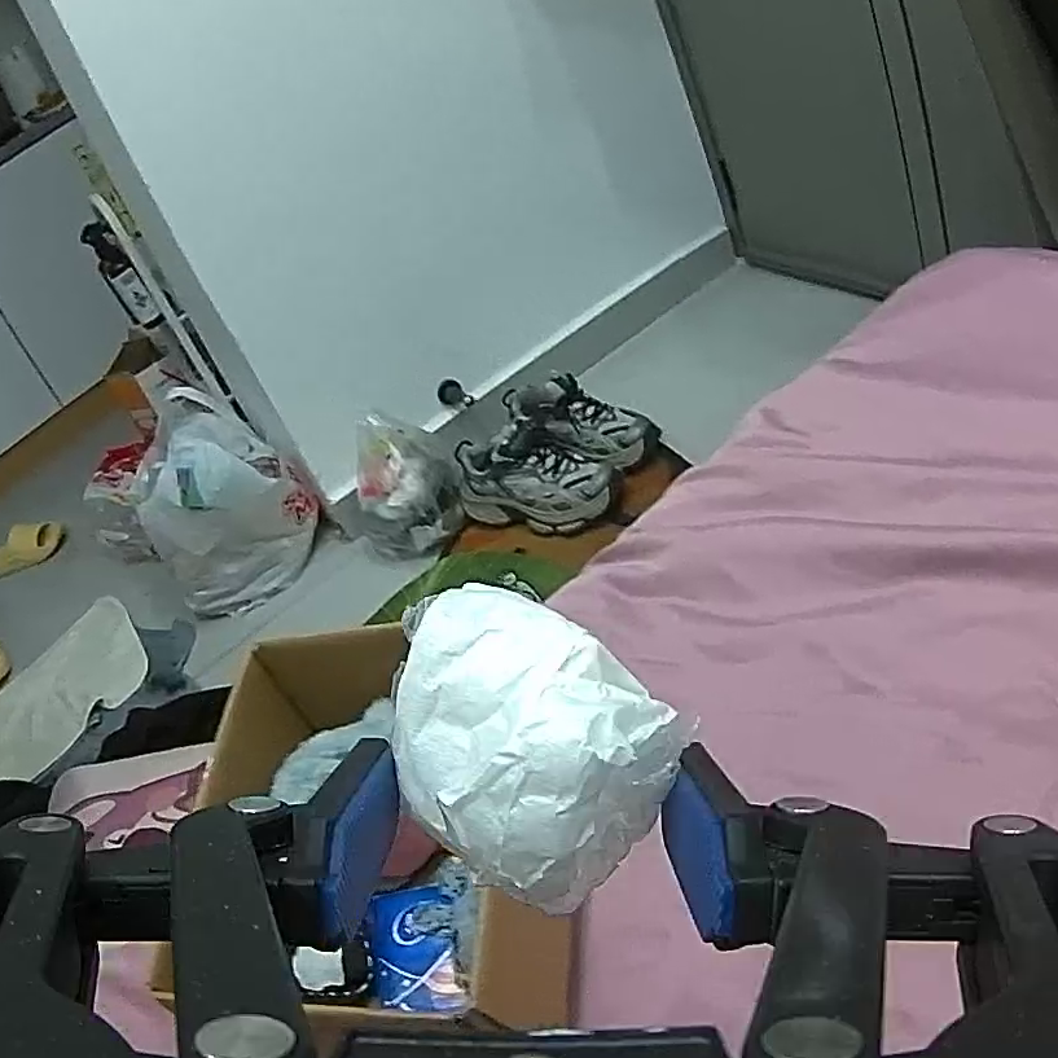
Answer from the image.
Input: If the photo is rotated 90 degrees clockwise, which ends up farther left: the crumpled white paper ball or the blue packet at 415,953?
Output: The blue packet
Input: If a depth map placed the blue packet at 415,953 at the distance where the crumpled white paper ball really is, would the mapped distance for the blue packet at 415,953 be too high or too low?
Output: Too low
